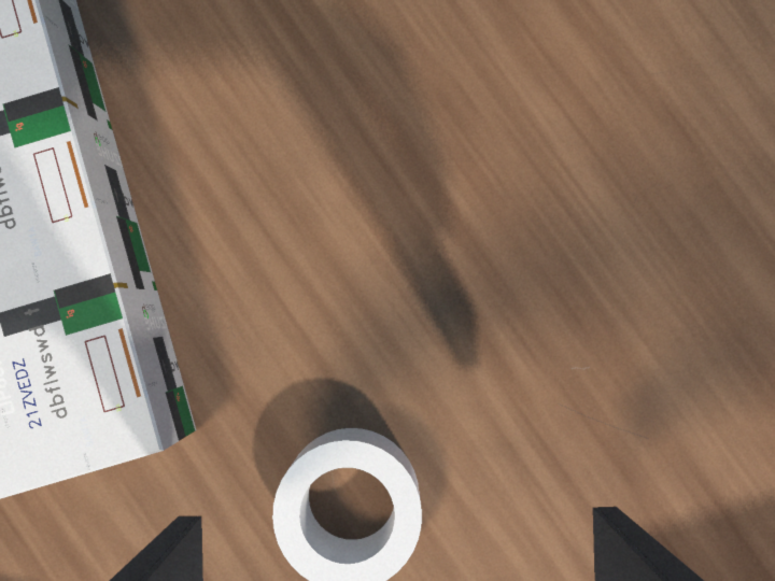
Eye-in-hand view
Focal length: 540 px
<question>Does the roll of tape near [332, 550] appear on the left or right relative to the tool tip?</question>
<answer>Left.</answer>
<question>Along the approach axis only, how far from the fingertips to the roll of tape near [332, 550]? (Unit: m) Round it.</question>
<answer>0.04 m.</answer>
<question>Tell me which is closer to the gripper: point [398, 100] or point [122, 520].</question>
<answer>Point [122, 520].</answer>
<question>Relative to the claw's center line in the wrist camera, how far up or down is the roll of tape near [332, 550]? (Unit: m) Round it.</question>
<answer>Down: 0.02 m.</answer>
